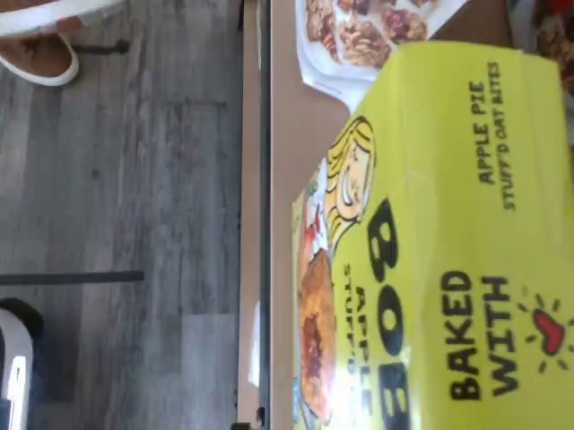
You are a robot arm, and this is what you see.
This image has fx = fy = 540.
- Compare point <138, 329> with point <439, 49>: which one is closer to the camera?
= point <439, 49>
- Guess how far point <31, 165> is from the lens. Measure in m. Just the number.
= 1.006
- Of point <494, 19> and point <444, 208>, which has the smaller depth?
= point <444, 208>
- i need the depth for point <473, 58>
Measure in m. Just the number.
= 0.143
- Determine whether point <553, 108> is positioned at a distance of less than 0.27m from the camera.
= yes
